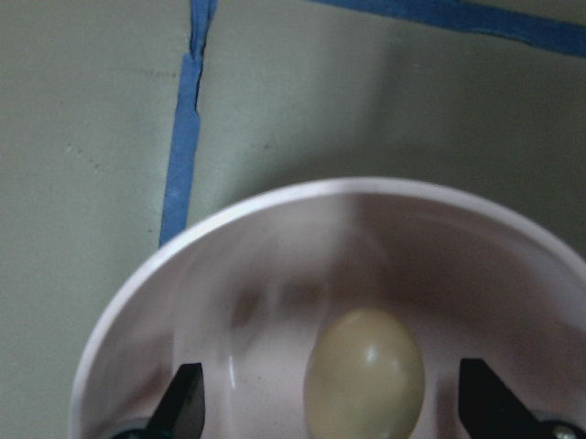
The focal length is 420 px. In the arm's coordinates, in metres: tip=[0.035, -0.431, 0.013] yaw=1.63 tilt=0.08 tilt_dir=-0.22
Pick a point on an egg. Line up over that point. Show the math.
Egg: at (364, 379)
Going straight down, the gripper lands at: (328, 373)
Gap right in the picture ≈ 0.012 m
Gap up in the picture ≈ 0.008 m
Picture right, in the arm's axes = (cos(yaw), sin(yaw)) = (cos(1.63), sin(1.63)) = (-0.059, 0.998)
Picture up, in the arm's axes = (-sin(yaw), cos(yaw)) = (-0.998, -0.059)
Move = gap right × picture right + gap up × picture up = 0.012 × (-0.059, 0.998) + 0.008 × (-0.998, -0.059) = (-0.009, 0.012) m
New position = tip + move = (0.035, -0.431) + (-0.009, 0.012) = (0.026, -0.419) m
Distance to move = √((-0.009)² + 0.012²) = 0.015 m
Lined up already (within 0.02 m)? 0.015 < 0.02, so yes
